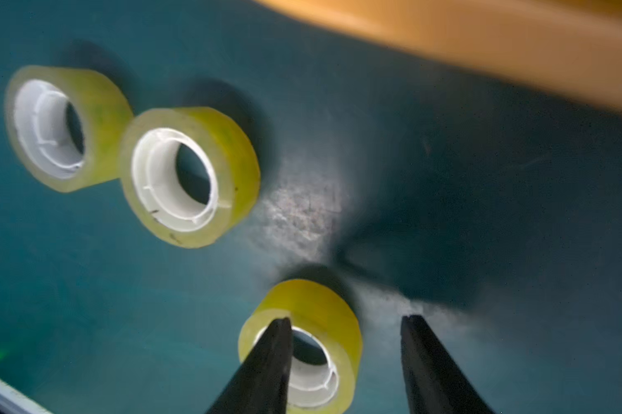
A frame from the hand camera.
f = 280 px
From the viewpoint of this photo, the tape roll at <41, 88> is 0.11 m away.
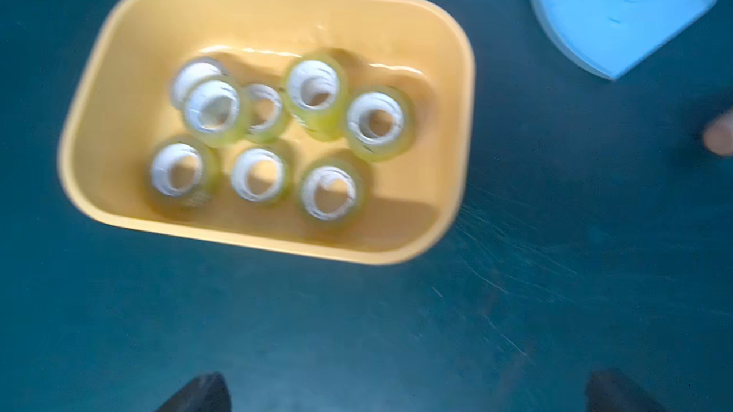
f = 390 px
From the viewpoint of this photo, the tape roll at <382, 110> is 0.29 m away.
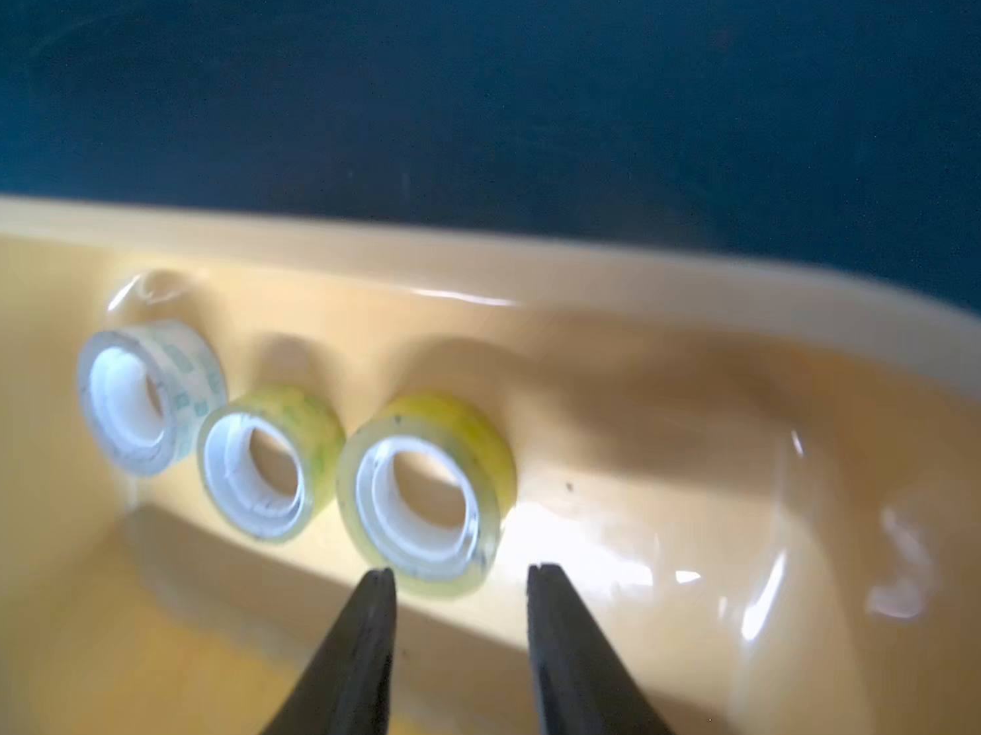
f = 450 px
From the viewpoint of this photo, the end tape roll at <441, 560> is 0.11 m away.
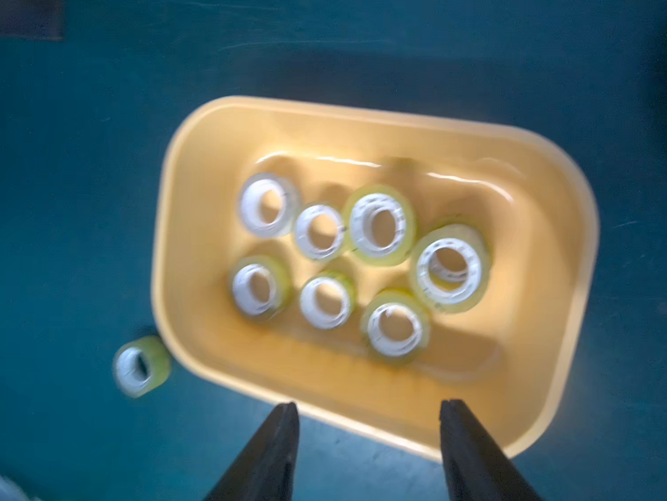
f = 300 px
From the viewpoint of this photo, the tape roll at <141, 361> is 0.27 m away.
